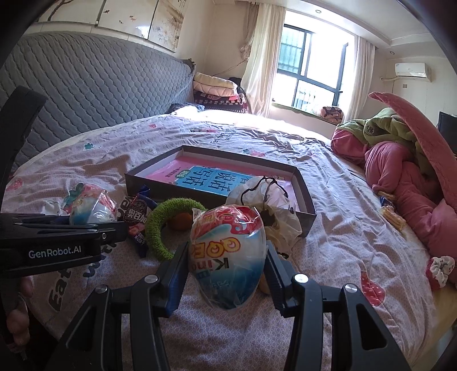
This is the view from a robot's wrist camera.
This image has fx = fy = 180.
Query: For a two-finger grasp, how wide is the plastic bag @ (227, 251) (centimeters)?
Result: 4.4 cm
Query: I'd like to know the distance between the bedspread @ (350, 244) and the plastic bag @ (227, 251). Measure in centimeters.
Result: 24.7 cm
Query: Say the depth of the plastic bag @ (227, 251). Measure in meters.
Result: 0.089 m
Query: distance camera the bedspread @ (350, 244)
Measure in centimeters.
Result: 22.8 cm
